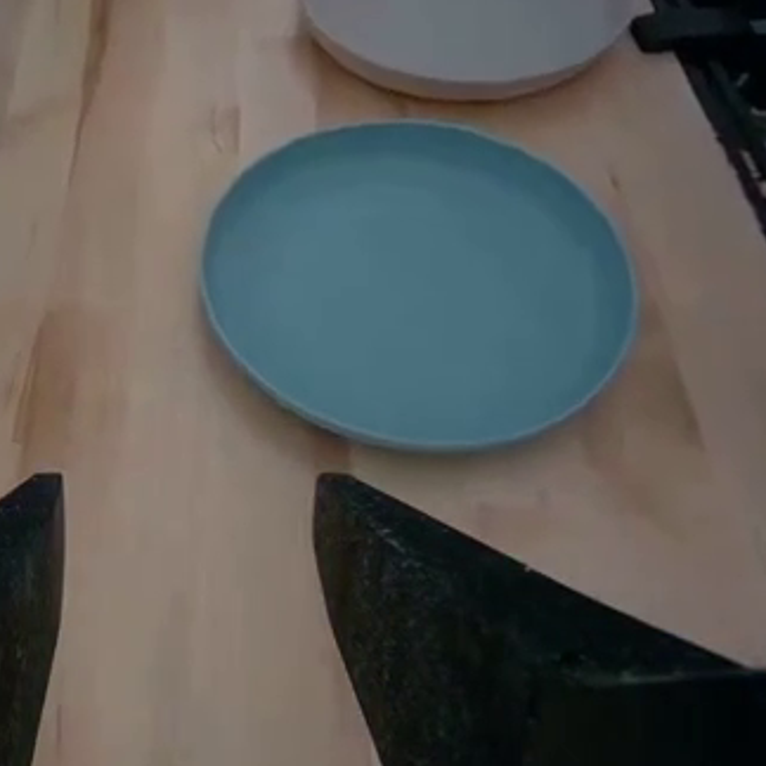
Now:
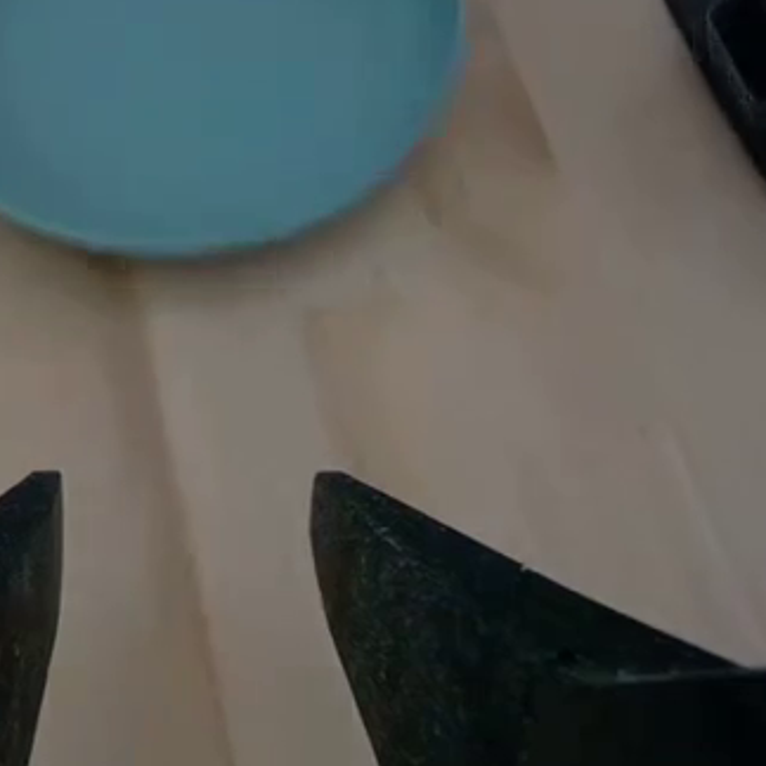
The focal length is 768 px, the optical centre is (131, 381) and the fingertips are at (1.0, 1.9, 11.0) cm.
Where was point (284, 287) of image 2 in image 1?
[465, 486]
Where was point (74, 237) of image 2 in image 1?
[299, 408]
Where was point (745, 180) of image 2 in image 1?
out of view
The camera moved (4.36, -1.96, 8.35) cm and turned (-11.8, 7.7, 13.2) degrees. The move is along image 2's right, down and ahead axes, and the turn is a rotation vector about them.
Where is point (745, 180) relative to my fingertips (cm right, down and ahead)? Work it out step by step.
In image 1: out of view, so can't triangulate
Depth by eye ≈ 24.3 cm
Right of the camera ≈ 19.7 cm
Down from the camera ≈ -6.4 cm
From the fingertips = (right, down, depth) − fingertips = (19.7, -6.4, 24.3) − (1.0, 1.9, 11.0) = (18.7, -8.3, 13.3) cm
Is that point where the fingertips would close? no
